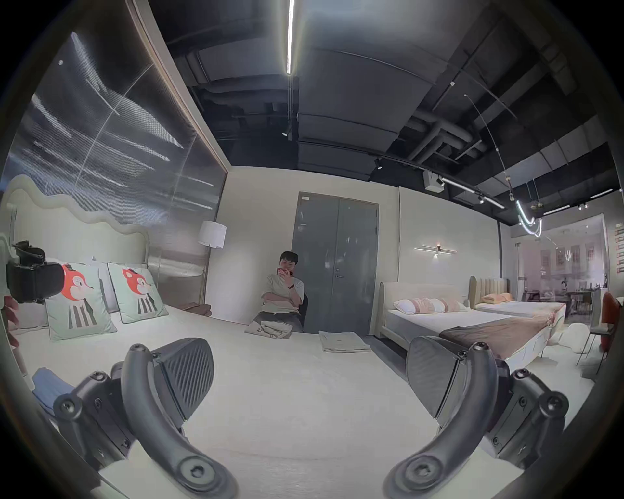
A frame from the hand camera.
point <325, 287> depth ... 2.92 m
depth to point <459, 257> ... 3.14 m
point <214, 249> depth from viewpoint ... 2.82 m
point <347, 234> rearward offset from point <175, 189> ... 1.36 m
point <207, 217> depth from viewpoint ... 2.58 m
